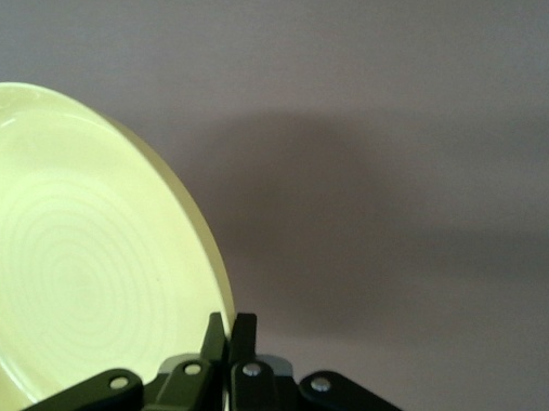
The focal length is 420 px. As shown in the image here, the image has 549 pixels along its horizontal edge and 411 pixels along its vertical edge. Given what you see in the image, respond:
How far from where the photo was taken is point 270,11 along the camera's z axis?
0.297 m

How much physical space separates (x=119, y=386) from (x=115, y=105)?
0.939 ft

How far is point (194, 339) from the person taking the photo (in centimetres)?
18.1

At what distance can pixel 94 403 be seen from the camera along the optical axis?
4.05 inches

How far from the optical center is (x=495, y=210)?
0.999ft

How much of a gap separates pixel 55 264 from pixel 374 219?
0.222 m

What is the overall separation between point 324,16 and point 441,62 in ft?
0.283

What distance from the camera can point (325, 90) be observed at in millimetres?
305

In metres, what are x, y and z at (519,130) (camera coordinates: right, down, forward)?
(0.166, -0.051, 0.285)

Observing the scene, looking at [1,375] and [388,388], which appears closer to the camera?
[1,375]

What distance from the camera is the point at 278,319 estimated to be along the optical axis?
14.60 inches

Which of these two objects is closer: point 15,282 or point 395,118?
point 15,282

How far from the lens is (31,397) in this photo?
0.738 ft

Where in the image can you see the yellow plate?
(66, 262)

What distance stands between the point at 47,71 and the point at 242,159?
0.618 ft

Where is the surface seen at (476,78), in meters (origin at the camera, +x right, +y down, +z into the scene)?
(0.137, -0.086, 0.281)

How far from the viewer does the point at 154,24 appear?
31.8 cm

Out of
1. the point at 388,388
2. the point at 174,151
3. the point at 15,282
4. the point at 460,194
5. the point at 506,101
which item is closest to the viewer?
the point at 15,282
